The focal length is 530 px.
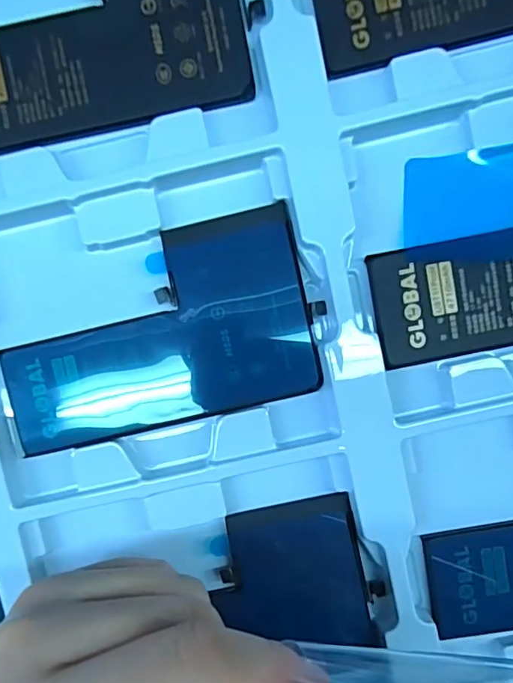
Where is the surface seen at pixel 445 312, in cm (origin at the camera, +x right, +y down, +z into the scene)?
(6.4, -0.8, 19.3)

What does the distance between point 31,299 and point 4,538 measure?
0.279 ft

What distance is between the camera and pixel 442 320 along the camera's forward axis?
7.58 inches

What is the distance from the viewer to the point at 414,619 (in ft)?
0.58

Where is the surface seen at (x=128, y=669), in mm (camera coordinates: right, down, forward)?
(-27, 70, 102)

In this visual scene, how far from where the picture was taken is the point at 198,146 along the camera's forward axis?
18.9 cm

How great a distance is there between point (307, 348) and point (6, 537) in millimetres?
125

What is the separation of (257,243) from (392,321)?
0.05 metres

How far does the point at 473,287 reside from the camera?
194mm

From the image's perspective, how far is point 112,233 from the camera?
7.33 inches

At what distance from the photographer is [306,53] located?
189mm

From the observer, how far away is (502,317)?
0.636 feet

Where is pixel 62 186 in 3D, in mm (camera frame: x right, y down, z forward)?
(-66, -50, 183)

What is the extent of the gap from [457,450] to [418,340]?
44mm

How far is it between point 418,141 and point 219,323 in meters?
0.09

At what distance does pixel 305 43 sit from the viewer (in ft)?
0.62

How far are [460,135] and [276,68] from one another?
6.6 centimetres

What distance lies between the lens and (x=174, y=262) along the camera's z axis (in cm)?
18.8
